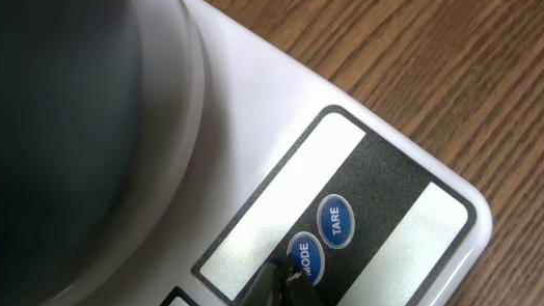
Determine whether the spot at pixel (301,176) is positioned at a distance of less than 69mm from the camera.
no

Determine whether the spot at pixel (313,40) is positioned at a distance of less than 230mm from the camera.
yes

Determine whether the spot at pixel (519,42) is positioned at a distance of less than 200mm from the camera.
yes

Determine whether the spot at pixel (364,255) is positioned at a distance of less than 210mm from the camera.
yes

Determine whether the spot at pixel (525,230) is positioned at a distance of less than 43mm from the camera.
no

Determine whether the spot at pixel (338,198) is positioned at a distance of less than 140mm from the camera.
yes

